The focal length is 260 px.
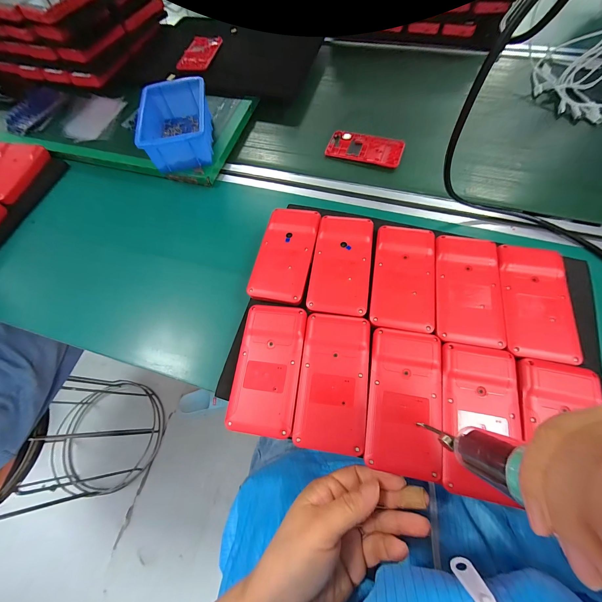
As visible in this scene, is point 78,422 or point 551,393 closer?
point 551,393

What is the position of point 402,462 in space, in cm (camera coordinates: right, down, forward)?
(8.3, 13.2, 21.2)

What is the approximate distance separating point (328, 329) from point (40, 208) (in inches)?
20.31

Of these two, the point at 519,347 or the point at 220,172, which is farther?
the point at 220,172

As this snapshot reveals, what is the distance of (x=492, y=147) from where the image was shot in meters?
0.47

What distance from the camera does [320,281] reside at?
0.909ft

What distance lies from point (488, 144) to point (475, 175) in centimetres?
5.1

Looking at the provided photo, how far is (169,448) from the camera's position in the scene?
0.96m

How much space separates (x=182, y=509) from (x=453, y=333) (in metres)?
1.13

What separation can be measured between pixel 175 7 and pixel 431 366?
3.519 feet

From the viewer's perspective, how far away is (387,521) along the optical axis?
0.21m

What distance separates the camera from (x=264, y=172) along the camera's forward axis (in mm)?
435

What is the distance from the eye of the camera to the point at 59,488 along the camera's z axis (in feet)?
2.57

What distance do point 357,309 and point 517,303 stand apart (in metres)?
0.15

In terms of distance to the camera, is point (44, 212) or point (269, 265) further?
point (44, 212)

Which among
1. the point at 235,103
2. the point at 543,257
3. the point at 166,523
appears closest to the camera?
the point at 543,257

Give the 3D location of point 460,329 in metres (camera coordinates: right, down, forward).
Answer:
(0.152, 0.027, 0.247)

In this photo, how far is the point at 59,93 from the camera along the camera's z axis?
508mm

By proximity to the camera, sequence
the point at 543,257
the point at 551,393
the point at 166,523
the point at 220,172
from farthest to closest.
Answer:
the point at 166,523, the point at 220,172, the point at 543,257, the point at 551,393

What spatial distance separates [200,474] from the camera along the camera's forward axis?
96.9 cm

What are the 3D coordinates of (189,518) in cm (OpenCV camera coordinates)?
(-39.3, 76.6, 90.9)

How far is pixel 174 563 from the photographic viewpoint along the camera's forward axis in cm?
85.0

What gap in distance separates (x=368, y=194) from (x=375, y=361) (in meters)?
0.27
